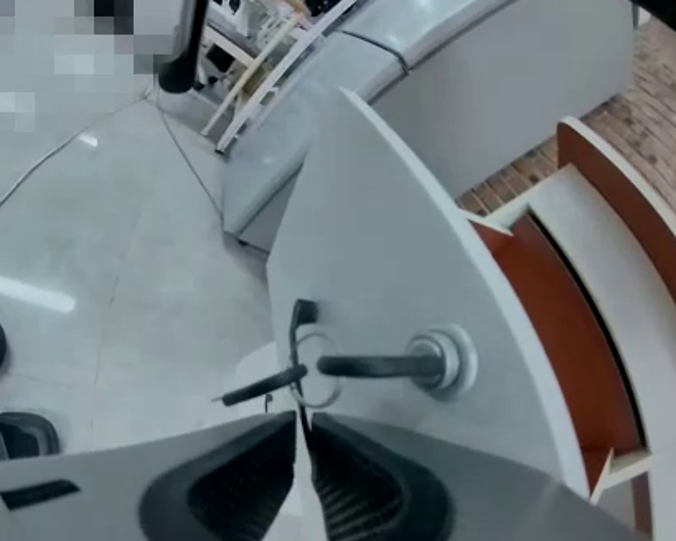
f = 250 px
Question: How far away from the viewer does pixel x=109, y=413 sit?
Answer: 29.8 cm

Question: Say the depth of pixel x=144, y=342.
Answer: 42.3 cm

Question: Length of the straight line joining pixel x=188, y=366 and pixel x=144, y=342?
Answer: 11.5 cm

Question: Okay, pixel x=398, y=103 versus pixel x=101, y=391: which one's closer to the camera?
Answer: Pixel x=101, y=391

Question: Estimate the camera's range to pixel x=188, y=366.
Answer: 47.5 cm

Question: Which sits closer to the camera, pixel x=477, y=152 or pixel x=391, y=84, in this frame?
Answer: Pixel x=391, y=84

